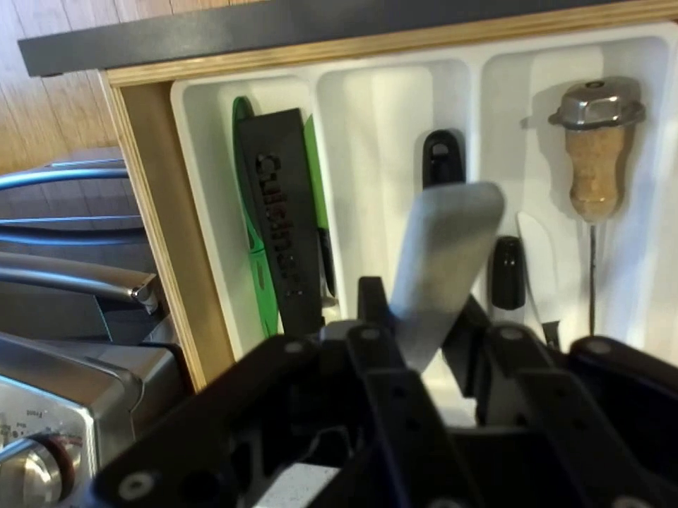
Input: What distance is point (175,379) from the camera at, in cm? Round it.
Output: Roughly 41 centimetres.
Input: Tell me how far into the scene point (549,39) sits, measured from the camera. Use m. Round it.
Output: 0.26 metres from the camera.
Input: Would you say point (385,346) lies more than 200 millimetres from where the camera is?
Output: no
